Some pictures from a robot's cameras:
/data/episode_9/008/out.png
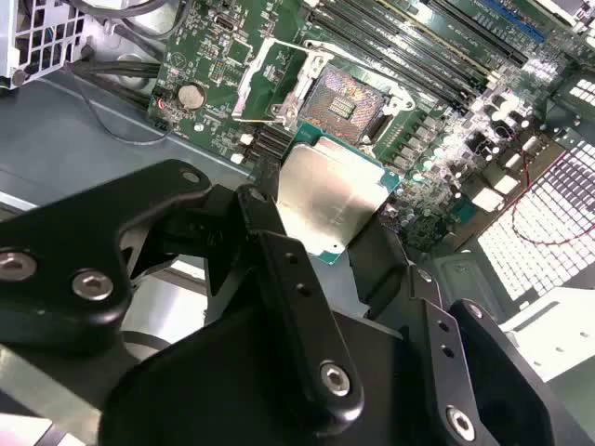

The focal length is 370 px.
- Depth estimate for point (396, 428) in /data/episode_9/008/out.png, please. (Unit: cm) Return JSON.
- {"value_cm": 6.9}
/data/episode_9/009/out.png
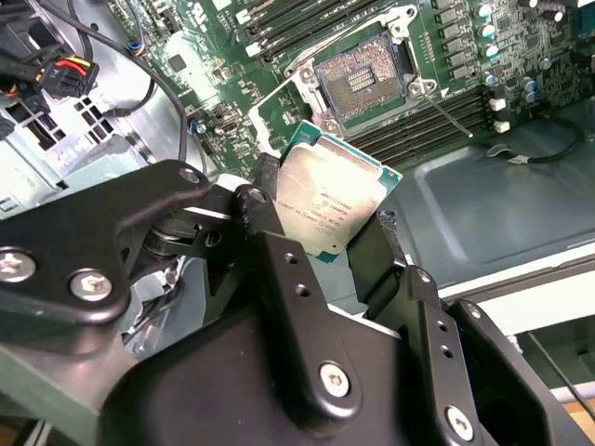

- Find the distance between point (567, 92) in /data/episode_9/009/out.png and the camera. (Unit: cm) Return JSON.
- {"value_cm": 28.5}
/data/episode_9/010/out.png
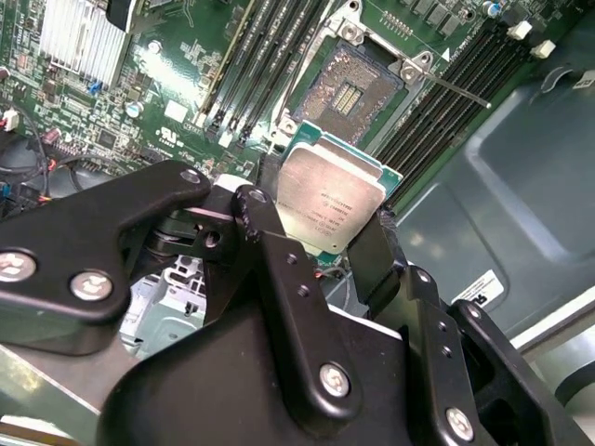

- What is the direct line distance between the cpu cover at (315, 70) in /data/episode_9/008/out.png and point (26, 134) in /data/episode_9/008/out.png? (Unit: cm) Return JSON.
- {"value_cm": 20.4}
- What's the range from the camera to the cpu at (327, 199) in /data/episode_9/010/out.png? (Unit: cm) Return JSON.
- {"value_cm": 14.5}
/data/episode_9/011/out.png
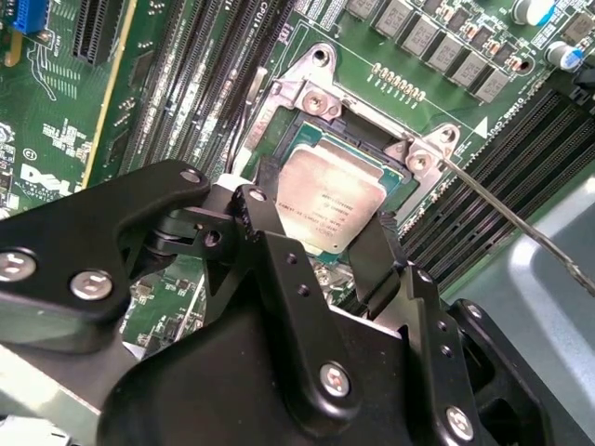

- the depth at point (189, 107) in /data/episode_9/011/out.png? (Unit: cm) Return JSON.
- {"value_cm": 13.2}
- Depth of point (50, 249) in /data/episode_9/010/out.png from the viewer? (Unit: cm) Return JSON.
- {"value_cm": 6.3}
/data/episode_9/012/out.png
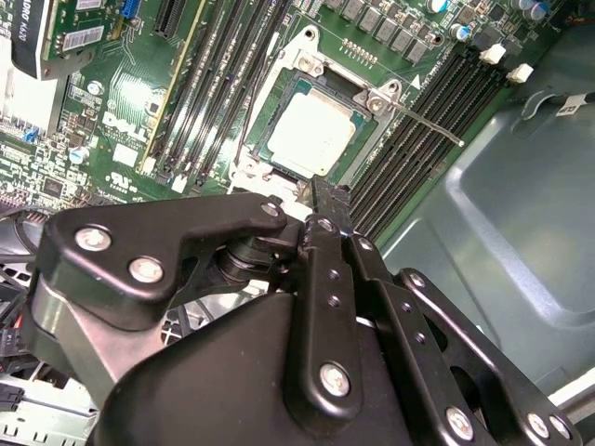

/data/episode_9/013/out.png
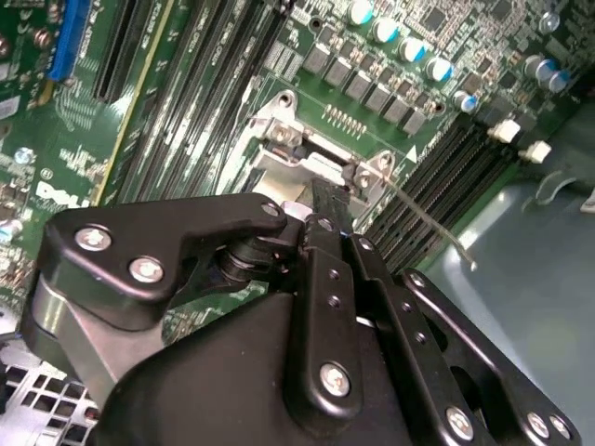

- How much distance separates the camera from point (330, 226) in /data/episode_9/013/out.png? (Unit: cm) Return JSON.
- {"value_cm": 12.7}
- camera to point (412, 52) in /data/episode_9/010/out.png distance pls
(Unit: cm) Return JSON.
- {"value_cm": 22.8}
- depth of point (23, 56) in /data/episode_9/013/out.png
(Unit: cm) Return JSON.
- {"value_cm": 12.1}
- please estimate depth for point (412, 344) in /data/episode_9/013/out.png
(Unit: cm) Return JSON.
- {"value_cm": 8.1}
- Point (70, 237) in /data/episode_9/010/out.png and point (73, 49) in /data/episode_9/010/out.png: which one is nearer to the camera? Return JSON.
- {"value": "point (70, 237) in /data/episode_9/010/out.png"}
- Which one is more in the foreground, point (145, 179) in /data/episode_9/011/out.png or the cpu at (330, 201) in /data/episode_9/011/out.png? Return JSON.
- {"value": "point (145, 179) in /data/episode_9/011/out.png"}
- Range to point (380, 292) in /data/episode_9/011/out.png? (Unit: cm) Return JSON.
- {"value_cm": 12.8}
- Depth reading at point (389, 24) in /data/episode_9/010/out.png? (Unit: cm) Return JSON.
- {"value_cm": 21.9}
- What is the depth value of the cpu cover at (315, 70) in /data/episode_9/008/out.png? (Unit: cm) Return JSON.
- {"value_cm": 28.2}
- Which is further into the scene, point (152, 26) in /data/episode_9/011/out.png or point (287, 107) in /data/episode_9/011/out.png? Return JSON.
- {"value": "point (287, 107) in /data/episode_9/011/out.png"}
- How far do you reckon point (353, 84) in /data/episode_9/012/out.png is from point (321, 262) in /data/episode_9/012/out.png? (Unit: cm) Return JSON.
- {"value_cm": 14.1}
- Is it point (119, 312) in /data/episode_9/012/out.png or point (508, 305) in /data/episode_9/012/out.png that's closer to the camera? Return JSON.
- {"value": "point (119, 312) in /data/episode_9/012/out.png"}
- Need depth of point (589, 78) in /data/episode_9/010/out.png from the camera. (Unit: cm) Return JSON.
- {"value_cm": 19.5}
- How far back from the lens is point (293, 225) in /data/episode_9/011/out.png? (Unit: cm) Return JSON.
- {"value_cm": 15.2}
